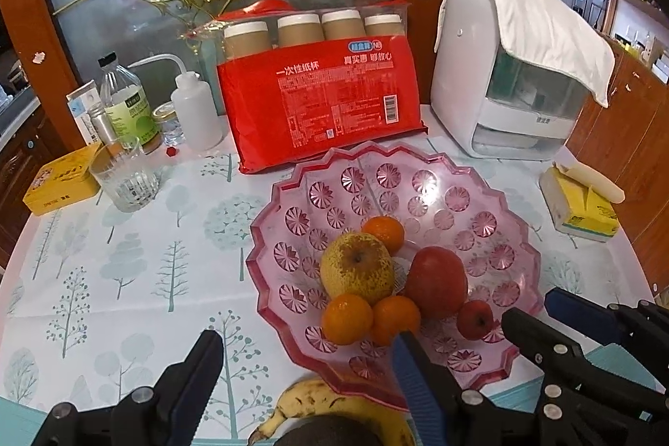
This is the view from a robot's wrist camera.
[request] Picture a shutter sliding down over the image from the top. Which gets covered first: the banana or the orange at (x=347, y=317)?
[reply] The orange.
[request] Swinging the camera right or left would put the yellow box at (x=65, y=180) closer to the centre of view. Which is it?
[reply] Left.
